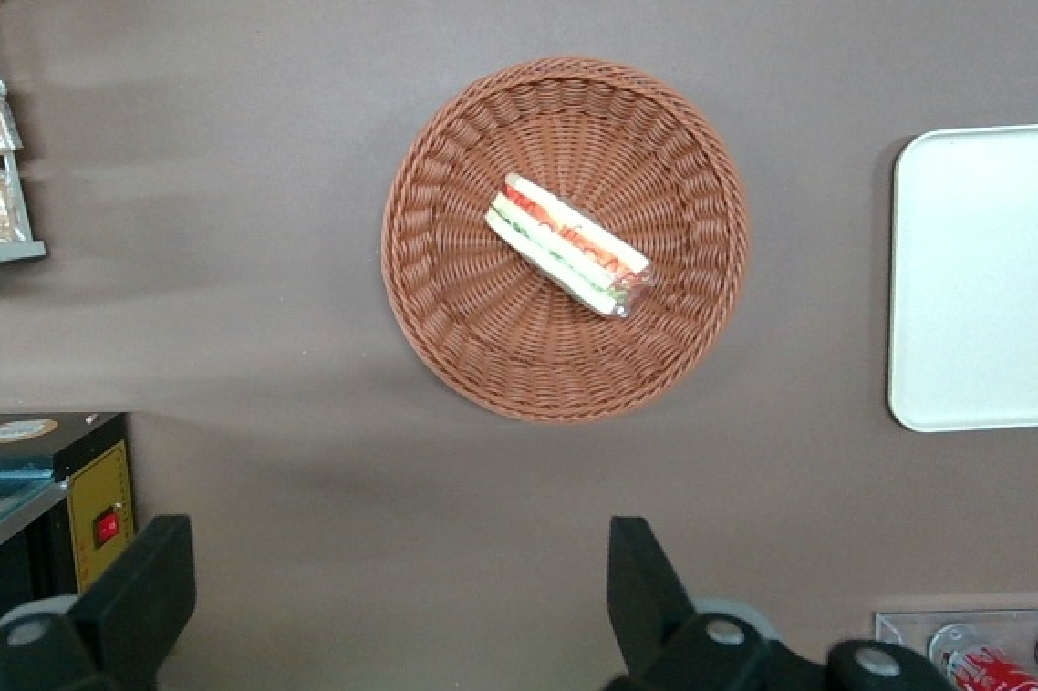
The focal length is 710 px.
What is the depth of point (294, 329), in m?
0.64
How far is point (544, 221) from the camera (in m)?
0.55
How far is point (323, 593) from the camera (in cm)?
66.9
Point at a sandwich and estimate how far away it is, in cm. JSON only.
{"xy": [573, 245], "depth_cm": 52.6}
